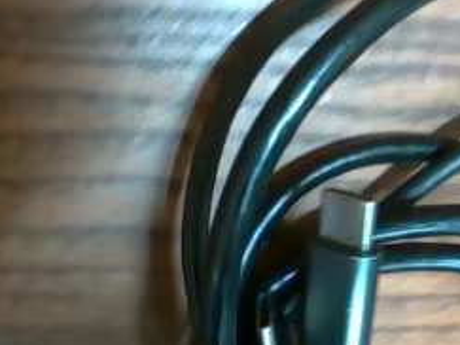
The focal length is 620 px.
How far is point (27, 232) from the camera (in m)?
0.096
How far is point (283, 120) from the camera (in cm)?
9.1
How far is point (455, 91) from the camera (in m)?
0.105
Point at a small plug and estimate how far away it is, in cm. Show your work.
Location: (343, 264)
Opposite edges: (304, 327), (369, 335)
Span in the image = √((369 - 304)² + (335 - 327)²) = 65 px
Physical span ≈ 1.0 cm
Depth = focal length · physical span / span in the image = 620 · 1.0 / 65 = 9.5 cm
